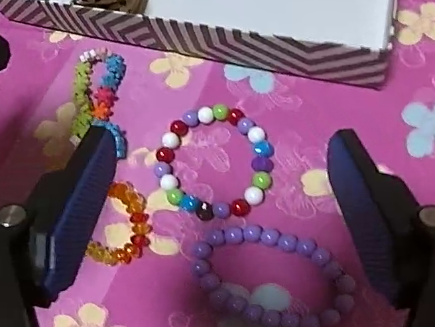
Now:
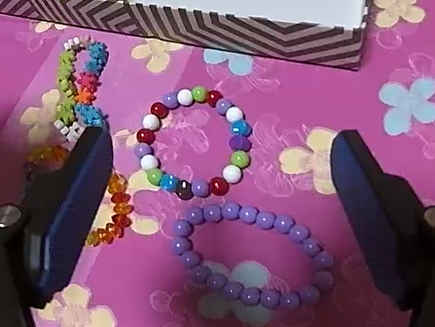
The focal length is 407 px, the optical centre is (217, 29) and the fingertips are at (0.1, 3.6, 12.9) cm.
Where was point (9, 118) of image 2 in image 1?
[23, 131]
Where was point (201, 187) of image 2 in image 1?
[222, 209]
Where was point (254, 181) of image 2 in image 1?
[275, 203]
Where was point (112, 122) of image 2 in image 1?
[130, 139]
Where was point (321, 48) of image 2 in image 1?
[345, 68]
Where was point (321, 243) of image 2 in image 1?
[343, 266]
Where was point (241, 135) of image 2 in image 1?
[263, 156]
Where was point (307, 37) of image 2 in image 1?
[331, 57]
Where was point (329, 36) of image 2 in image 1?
[354, 56]
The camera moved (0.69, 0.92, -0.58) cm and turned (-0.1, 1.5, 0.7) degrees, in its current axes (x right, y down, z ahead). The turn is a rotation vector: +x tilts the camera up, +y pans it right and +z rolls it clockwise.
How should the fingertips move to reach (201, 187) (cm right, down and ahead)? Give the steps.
Same point in image 1: (222, 209)
Lens distortion: too large to triangulate
Depth ≈ 19.6 cm
Right of the camera ≈ -0.8 cm
Down from the camera ≈ 8.0 cm
Offset = (right, down, depth) − fingertips = (-0.8, 8.0, 19.6) − (0.1, 3.6, 12.9) = (-0.9, 4.4, 6.7) cm
Would the fingertips close on that exact spot? no
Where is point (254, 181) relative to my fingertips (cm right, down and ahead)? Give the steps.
Same point in image 1: (275, 203)
Lens distortion: too large to triangulate
Depth ≈ 20.0 cm
Right of the camera ≈ 1.9 cm
Down from the camera ≈ 7.9 cm
Offset = (right, down, depth) − fingertips = (1.9, 7.9, 20.0) − (0.1, 3.6, 12.9) = (1.8, 4.3, 7.1) cm
Would the fingertips close on that exact spot? no
